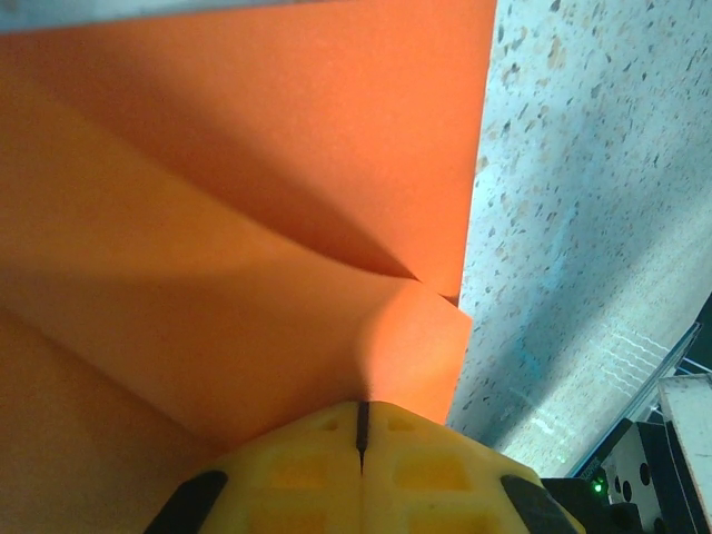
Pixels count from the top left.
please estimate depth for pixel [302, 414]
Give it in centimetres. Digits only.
8.2
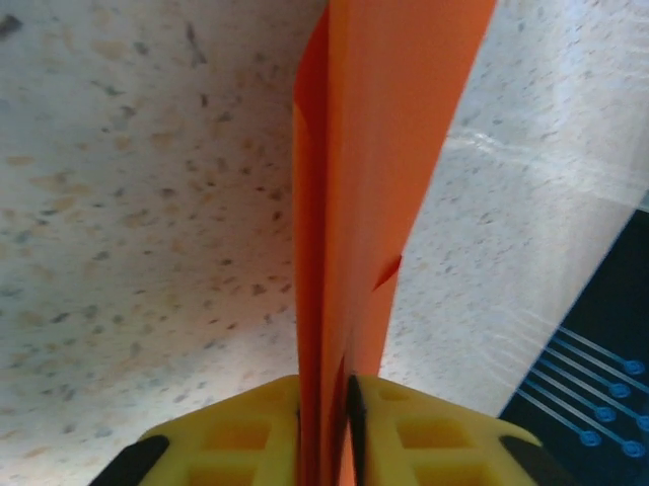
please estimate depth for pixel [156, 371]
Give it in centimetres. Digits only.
9.5
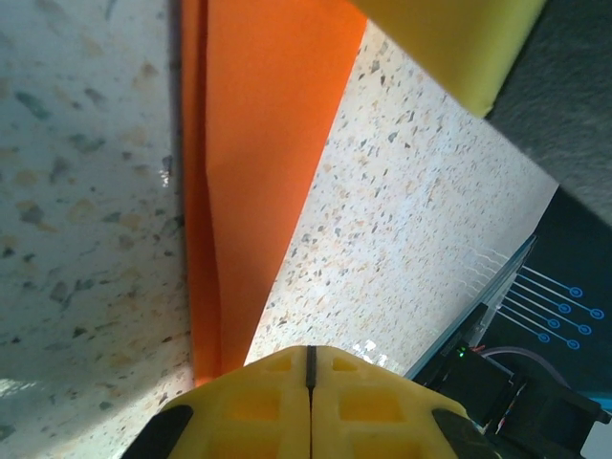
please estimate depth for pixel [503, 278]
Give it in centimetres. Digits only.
53.2
